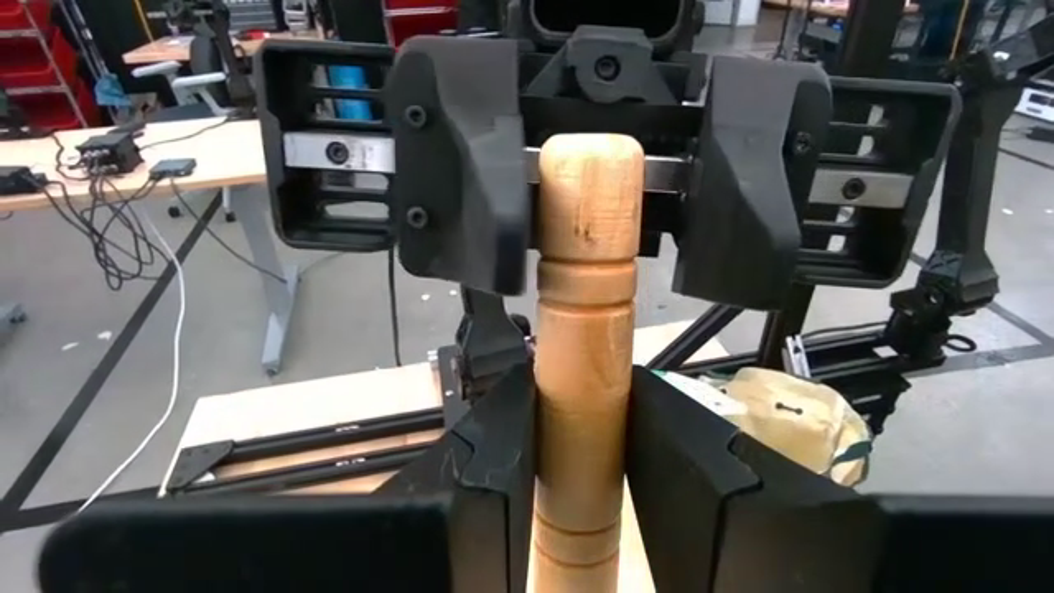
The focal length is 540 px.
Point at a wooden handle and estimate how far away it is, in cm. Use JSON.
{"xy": [590, 163], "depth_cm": 8.2}
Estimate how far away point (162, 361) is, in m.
2.138
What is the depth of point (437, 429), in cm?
67.9
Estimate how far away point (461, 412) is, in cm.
68.1
